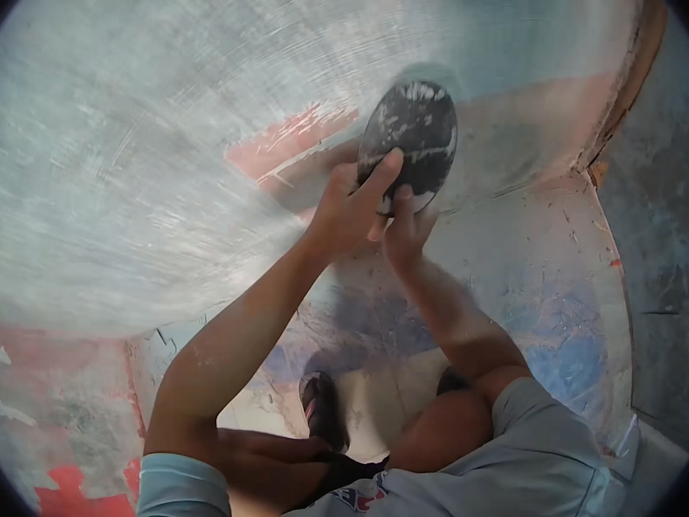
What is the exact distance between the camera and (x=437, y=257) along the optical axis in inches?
24.60

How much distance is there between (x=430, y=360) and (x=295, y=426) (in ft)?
1.45

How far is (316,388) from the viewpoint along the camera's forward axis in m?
0.64

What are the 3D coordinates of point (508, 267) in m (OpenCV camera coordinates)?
(0.397, 0.025, 0.552)

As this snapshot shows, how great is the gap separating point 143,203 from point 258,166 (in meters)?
0.19

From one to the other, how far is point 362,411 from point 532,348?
45.9 cm

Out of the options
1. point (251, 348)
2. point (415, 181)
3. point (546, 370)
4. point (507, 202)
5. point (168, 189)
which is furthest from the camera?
point (507, 202)

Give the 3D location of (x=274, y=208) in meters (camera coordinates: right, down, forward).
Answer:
(-0.120, -0.084, 0.435)

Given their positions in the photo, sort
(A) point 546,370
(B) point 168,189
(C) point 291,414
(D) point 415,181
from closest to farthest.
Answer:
(D) point 415,181 < (B) point 168,189 < (A) point 546,370 < (C) point 291,414

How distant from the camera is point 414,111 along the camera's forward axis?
0.703 ft

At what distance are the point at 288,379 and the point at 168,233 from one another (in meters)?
0.52

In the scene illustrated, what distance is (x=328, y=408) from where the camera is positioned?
24.45 inches

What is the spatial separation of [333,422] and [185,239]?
0.57m

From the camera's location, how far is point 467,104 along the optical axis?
29.6 cm

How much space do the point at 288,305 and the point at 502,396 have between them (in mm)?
259

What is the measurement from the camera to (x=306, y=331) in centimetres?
71.7

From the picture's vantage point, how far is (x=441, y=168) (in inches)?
10.63

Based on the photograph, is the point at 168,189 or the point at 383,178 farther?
the point at 168,189

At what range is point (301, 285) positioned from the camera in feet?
0.88

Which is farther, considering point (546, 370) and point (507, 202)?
point (507, 202)

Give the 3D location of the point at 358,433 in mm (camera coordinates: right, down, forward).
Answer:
(39, 475, 604)

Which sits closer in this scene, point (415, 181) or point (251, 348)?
point (251, 348)

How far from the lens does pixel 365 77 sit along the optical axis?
241 mm
